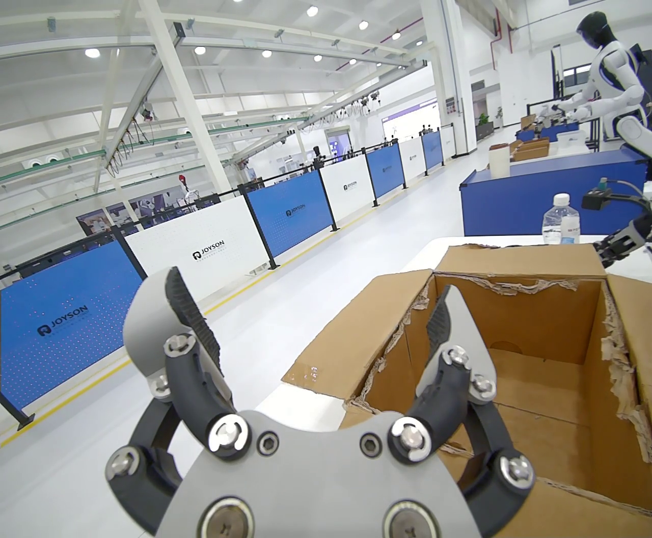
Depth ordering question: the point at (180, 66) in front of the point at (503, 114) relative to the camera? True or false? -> True.
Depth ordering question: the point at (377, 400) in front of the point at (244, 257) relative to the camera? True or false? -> True.
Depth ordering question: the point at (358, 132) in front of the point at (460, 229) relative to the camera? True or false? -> False.
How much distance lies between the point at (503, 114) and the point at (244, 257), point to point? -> 1405 cm.
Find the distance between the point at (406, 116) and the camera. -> 845 cm.
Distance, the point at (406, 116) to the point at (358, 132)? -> 182 cm.
